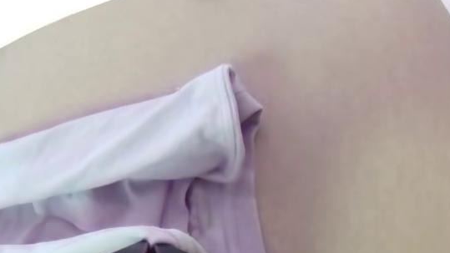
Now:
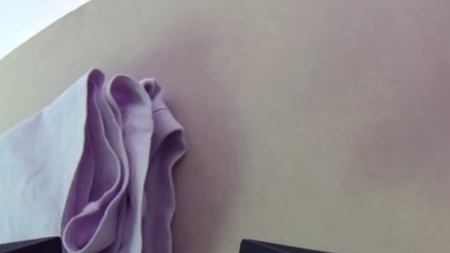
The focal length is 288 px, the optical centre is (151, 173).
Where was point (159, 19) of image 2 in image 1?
[56, 60]
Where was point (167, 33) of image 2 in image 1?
[60, 70]
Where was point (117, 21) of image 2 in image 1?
[28, 60]
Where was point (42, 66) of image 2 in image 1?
out of view
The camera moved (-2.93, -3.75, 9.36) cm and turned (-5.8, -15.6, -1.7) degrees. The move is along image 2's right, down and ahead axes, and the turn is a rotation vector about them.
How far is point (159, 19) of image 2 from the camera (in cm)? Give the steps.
Match in image 1: (56, 60)
Lens distortion: too large to triangulate
Estimated depth: about 21.5 cm
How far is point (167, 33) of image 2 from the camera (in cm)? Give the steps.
Match in image 1: (60, 70)
Lens distortion: too large to triangulate
Estimated depth: about 20.8 cm
